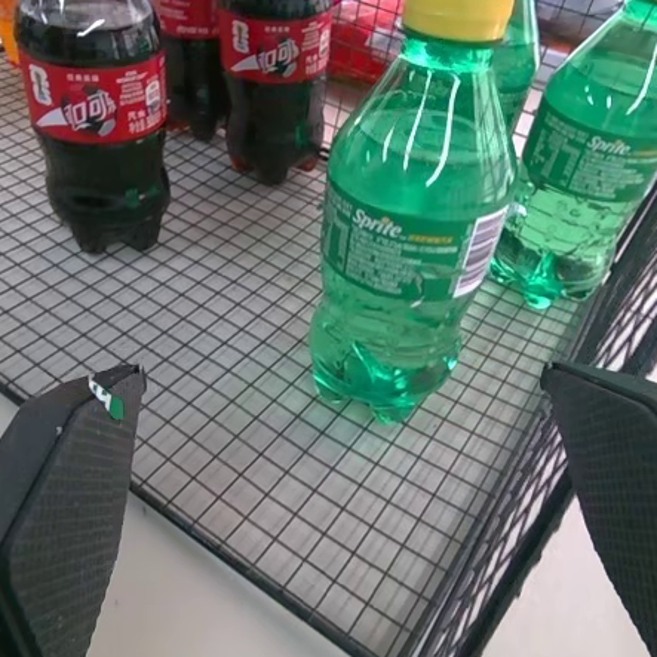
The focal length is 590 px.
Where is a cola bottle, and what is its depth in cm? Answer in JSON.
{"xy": [275, 31], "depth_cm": 30.1}
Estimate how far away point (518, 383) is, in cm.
28.1
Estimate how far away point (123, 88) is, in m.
0.252
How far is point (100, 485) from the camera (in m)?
0.080
